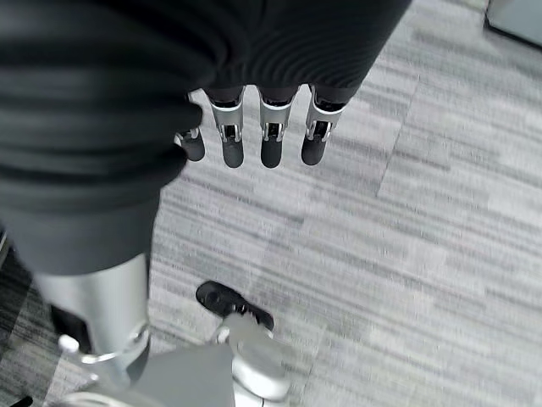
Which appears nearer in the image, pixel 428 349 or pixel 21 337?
pixel 428 349

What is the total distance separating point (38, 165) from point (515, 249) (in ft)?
2.597

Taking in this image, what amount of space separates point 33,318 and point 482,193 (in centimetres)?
106.9

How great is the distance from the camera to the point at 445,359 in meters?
0.562

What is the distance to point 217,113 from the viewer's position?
0.494 ft

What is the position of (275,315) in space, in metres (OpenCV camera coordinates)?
(0.040, 0.217, 0.592)

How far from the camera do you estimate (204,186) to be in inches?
24.76

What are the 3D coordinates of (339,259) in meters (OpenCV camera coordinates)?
(0.180, 0.093, 0.591)

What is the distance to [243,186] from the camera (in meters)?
0.621

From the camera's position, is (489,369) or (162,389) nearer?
(162,389)

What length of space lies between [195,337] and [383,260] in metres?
0.452

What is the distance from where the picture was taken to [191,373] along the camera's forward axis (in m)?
0.242

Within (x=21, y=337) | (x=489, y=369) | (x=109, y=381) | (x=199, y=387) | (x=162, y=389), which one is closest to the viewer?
(x=109, y=381)

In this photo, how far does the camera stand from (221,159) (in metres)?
0.629

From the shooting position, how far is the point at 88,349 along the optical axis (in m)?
0.073

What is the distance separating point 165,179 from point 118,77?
0.079 feet

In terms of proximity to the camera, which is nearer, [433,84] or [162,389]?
[162,389]

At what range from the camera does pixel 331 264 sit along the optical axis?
0.591m

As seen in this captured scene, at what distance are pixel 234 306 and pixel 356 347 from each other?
276 mm

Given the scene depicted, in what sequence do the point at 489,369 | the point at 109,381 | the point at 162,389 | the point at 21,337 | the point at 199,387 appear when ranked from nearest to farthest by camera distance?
1. the point at 109,381
2. the point at 162,389
3. the point at 199,387
4. the point at 489,369
5. the point at 21,337

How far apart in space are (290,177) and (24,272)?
2.243 ft

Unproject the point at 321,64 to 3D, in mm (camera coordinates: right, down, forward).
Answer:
(21, -51, 90)

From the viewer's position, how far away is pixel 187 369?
241 mm
